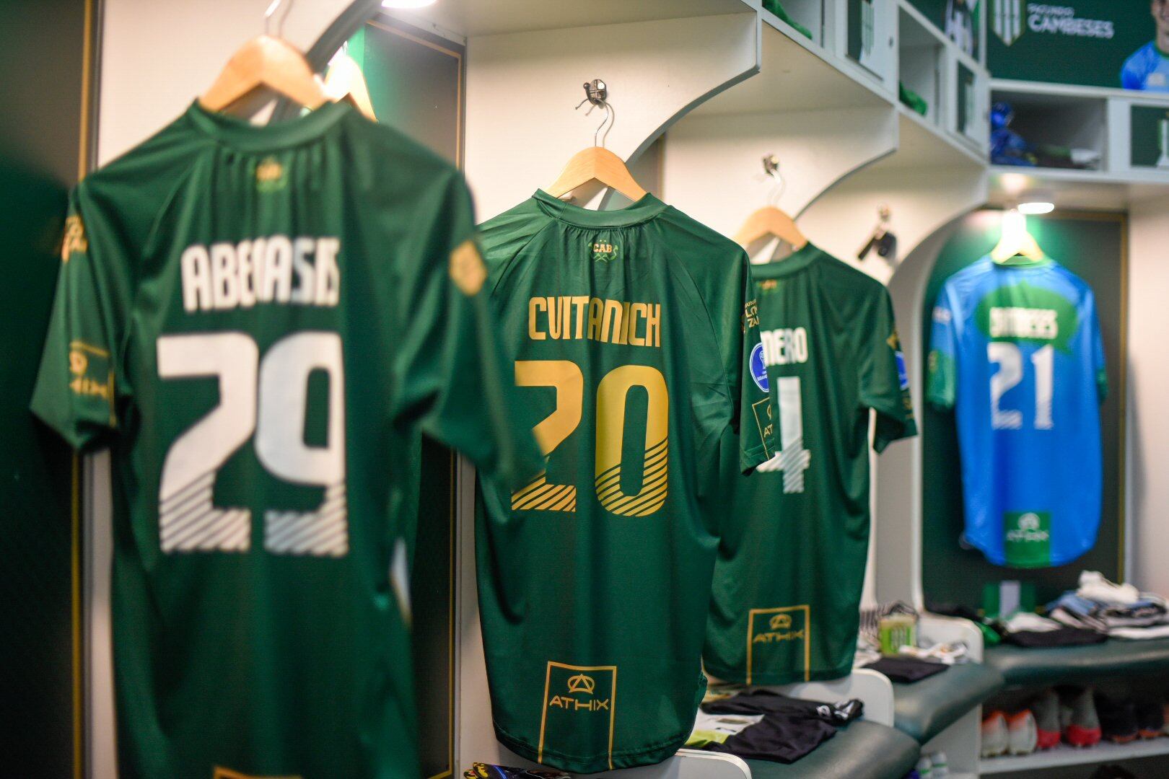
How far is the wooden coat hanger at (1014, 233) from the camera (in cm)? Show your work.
Opposite edges: (1016, 209), (1016, 263)
Real size across the line of sight ~ 21.4 cm
Apparent size = 263 - 209 = 54 px
Focal length ~ 1030 px
Depth = focal length * real size / apparent size = 1030 * 21.4 / 54 = 408.2 cm
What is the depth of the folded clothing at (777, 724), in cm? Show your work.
Opposite edges: (704, 703), (855, 719)
Real size across the line of sight ~ 36.7 cm
Apparent size = sqrt((855 - 704)**2 + (719 - 703)**2) = 152 px
Depth = focal length * real size / apparent size = 1030 * 36.7 / 152 = 248.7 cm
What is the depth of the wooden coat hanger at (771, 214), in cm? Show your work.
Opposite edges: (773, 154), (773, 258)
Real size across the line of sight ~ 27.5 cm
Apparent size = 258 - 154 = 104 px
Depth = focal length * real size / apparent size = 1030 * 27.5 / 104 = 272.4 cm
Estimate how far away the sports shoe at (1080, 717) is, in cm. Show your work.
Opposite edges: (1084, 688), (1084, 747)
Real size across the line of sight ~ 22.7 cm
Apparent size = 747 - 688 = 59 px
Depth = focal length * real size / apparent size = 1030 * 22.7 / 59 = 396.3 cm
